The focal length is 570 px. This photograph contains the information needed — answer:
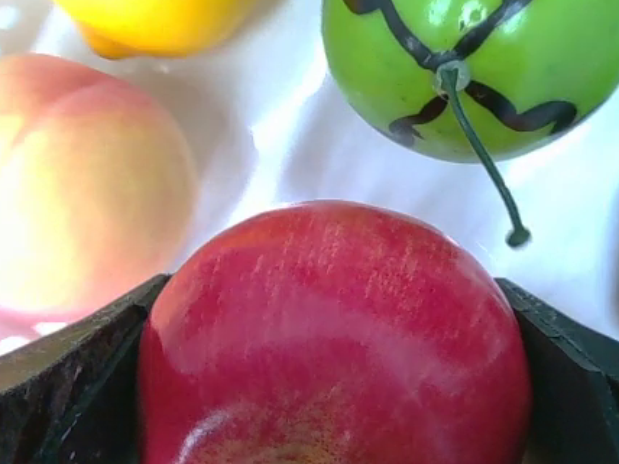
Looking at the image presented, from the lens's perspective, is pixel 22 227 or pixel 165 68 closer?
pixel 22 227

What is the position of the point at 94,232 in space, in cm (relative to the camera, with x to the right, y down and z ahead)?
(-5.6, 0.0, 15.2)

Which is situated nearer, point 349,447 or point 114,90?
point 349,447

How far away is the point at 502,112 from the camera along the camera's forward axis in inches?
4.67

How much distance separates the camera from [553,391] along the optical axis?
0.10m

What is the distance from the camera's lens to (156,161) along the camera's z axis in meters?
0.16

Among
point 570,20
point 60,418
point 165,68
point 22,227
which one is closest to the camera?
point 60,418

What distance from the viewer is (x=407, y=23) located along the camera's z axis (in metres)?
0.11

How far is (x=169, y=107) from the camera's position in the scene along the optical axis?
0.21 metres

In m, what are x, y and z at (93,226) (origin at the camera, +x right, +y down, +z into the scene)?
(-0.056, -0.002, 0.152)

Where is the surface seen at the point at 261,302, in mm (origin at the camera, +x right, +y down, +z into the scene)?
(-8, 11, 91)

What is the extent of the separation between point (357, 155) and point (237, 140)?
0.04 metres

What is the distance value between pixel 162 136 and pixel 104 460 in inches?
3.56

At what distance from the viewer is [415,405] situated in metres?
0.09

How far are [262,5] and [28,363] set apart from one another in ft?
0.47

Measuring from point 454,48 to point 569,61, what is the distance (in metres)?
0.02

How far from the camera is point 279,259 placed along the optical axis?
95mm

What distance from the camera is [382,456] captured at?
8.6cm

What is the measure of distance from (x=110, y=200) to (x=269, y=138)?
0.229ft

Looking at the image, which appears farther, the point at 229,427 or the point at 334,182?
the point at 334,182

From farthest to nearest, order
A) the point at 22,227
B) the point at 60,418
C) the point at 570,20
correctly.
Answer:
the point at 22,227 → the point at 570,20 → the point at 60,418

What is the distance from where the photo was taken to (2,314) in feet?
0.55

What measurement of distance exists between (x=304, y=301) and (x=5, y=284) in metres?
0.10
